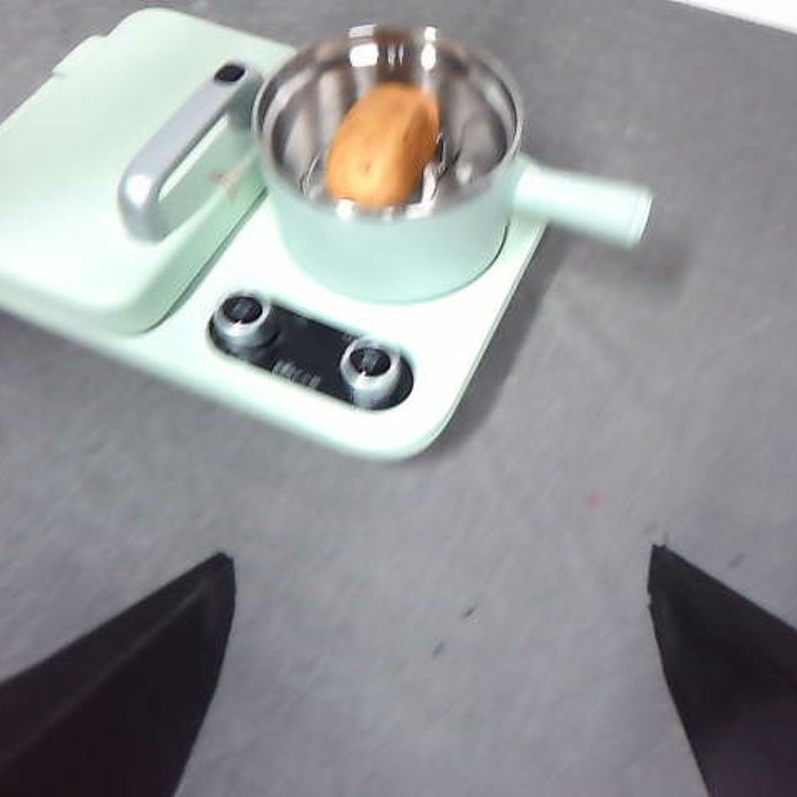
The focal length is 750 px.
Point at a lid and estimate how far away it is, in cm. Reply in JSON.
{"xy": [85, 215], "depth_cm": 46.0}
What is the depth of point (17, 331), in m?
0.524
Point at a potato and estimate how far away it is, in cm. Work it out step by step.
Pixel: (384, 141)
Endpoints: (336, 132), (430, 157)
Size in pixels = sqrt((430 - 336)^2 + (157 - 132)^2) = 97 px
Actual size: about 5.9 cm
Depth = focal length * actual size / size in pixels = 750 * 5.9 / 97 = 45.6 cm
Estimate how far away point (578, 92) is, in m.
0.653
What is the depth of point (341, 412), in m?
0.436
